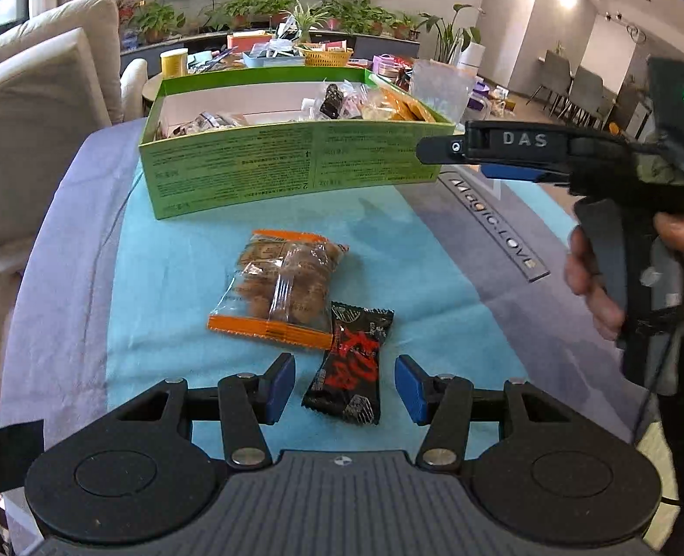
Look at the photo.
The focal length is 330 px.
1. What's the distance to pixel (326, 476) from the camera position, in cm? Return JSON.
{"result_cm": 5.3}
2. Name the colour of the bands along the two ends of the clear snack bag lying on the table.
Orange
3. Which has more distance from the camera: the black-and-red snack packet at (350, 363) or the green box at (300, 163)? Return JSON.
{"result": "green box"}
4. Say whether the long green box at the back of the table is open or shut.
The green box is open at the top.
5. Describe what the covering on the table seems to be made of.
It seems to be made of fabric.
